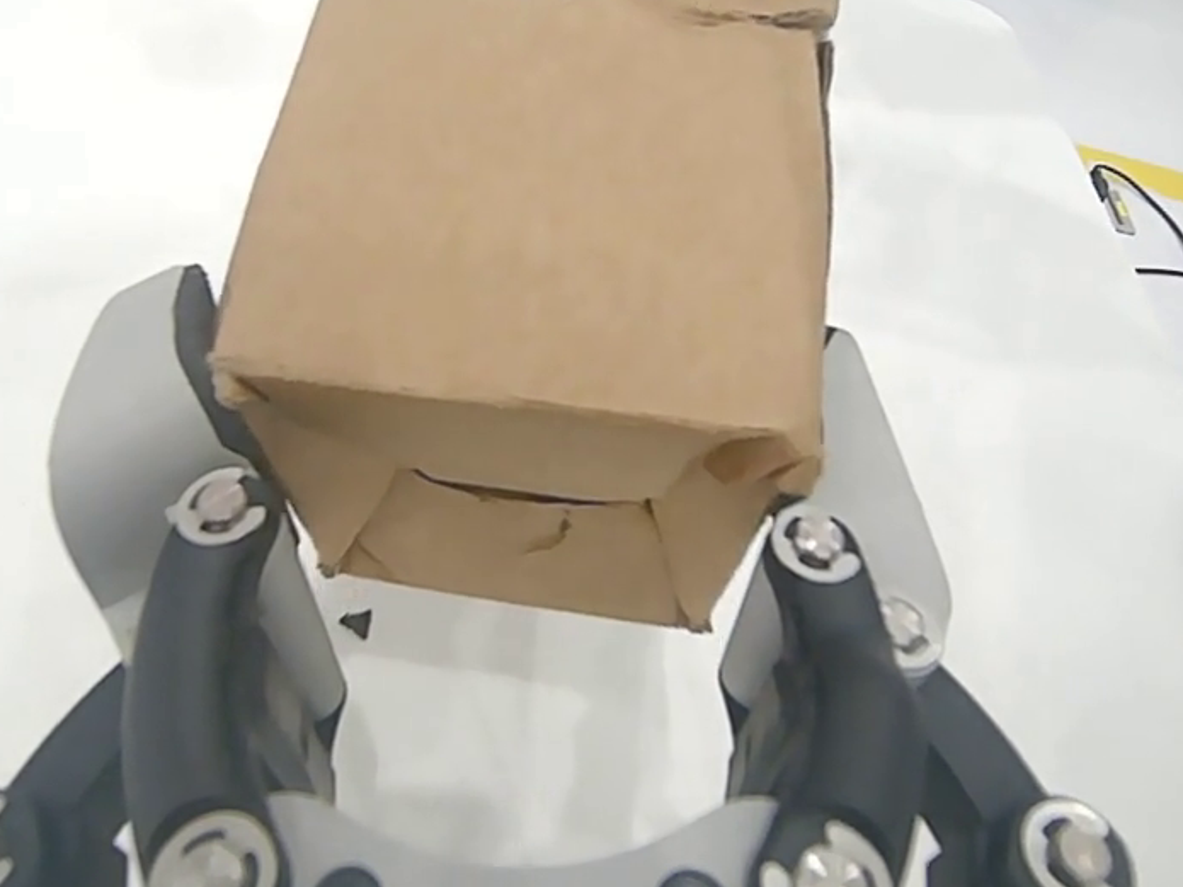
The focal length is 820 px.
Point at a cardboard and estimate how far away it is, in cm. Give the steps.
Location: (518, 349)
Edges: (246, 215), (822, 318)
Size in pixels = √((822 - 246)² + (318 - 215)²) = 585 px
Physical size ≈ 7.3 cm
Depth = focal length × physical size / size in pixels = 820 × 7.3 / 585 = 10.2 cm
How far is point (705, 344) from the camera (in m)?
0.095
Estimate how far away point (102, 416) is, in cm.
9.2
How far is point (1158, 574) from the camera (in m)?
0.262
